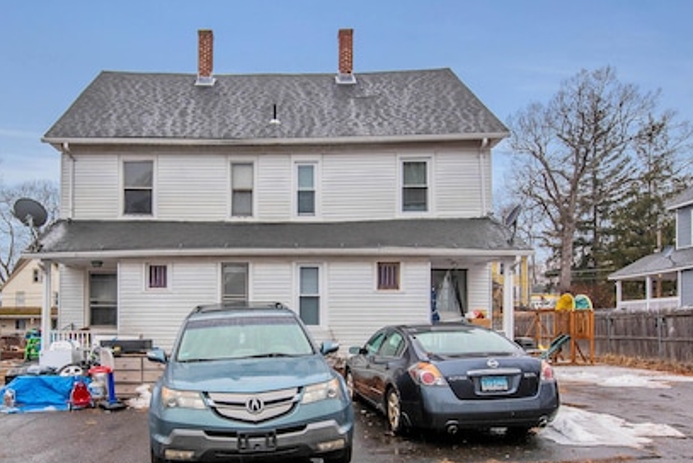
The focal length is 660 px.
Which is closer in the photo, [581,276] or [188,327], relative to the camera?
[188,327]

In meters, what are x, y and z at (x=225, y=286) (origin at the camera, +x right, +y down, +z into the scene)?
(-2.97, 1.35, 15.86)

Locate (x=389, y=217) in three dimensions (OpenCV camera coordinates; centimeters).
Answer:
(108, -38, 1720)

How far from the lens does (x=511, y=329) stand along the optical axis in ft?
53.0

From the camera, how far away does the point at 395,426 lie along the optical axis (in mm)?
8334

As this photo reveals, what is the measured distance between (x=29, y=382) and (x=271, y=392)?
7.15 metres

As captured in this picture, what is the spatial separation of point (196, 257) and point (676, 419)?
10337 millimetres

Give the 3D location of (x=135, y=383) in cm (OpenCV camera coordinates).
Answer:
(-396, 286, 1195)

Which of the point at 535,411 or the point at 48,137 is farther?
the point at 48,137

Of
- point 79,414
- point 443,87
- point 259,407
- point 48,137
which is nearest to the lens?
point 259,407

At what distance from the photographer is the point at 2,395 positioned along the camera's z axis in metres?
11.1

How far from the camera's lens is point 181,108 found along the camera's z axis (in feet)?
60.0

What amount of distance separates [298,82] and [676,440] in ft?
48.5

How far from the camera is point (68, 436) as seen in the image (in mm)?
8502

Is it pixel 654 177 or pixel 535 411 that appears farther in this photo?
pixel 654 177

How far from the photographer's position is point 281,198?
1714 centimetres

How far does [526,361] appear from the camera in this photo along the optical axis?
25.8ft

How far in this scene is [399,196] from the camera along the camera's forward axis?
56.8 feet

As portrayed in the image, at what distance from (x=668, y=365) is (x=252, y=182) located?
1200 cm

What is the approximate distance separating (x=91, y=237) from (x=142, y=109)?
4280 mm

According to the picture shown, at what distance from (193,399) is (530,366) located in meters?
4.07

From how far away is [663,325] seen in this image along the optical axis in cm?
1926

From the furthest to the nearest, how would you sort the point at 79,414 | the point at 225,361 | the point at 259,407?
the point at 79,414 → the point at 225,361 → the point at 259,407
